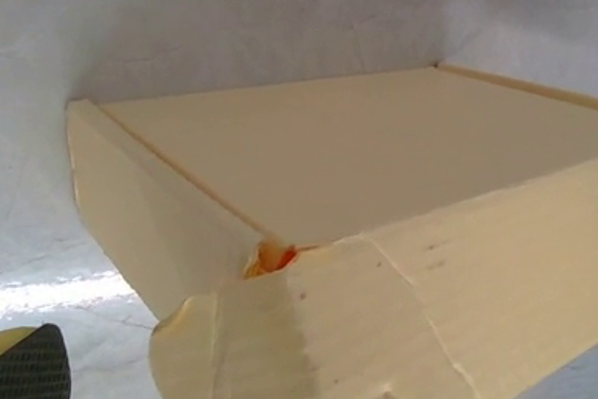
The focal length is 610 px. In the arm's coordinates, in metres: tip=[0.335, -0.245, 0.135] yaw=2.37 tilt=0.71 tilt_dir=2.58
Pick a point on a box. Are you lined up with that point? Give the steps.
Box: at (388, 206)
Going straight down, the gripper lands at: (318, 344)
Offset right in the image ≈ 0.026 m
Offset up in the image ≈ 0.012 m
Image right, in the arm's axes = (cos(yaw), sin(yaw)) = (cos(2.37), sin(2.37)) = (-0.717, 0.697)
Image up, in the arm's axes = (-sin(yaw), cos(yaw)) = (-0.697, -0.717)
Move = offset right * image right + offset up * image up = 0.026 * (-0.717, 0.697) + 0.012 * (-0.697, -0.717) = (-0.027, 0.010) m
New position = tip + move = (0.335, -0.245) + (-0.027, 0.010) = (0.308, -0.235) m
Length of the move = sqrt((-0.027)^2 + 0.010^2) = 0.029 m
Lined up (within 0.02 m)? 0.029 >= 0.02, so no
